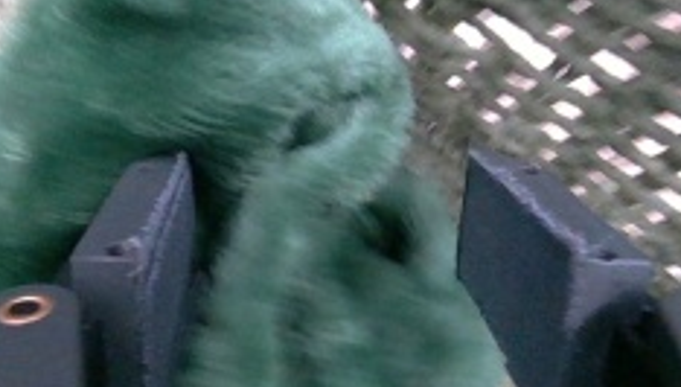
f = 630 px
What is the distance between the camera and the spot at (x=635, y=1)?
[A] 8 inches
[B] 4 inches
B
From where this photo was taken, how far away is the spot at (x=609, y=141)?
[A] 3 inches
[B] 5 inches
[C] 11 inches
B
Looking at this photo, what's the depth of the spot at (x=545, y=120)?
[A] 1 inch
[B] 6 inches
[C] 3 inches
B
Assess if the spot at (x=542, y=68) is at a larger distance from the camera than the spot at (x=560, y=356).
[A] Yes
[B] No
A
